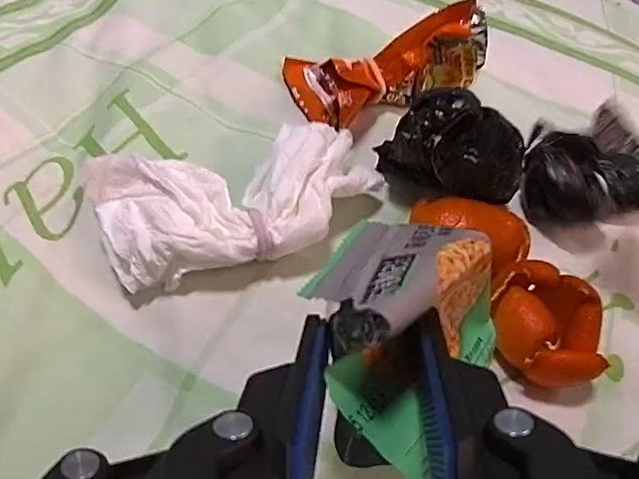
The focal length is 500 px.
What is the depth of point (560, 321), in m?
0.21
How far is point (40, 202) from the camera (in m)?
0.22
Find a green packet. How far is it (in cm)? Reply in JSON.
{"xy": [375, 400], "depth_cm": 11.3}
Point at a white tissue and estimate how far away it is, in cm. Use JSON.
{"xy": [165, 215], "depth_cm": 19.9}
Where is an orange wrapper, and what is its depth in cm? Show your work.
Location: (443, 49)
Endpoints: (294, 99), (486, 37)
Size in the image = √((486 - 294)² + (99 - 37)²) = 202 px
Physical size ≈ 13.4 cm
Depth = focal length · physical size / size in the image = 500 · 13.4 / 202 = 33.2 cm
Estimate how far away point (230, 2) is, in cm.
40.2
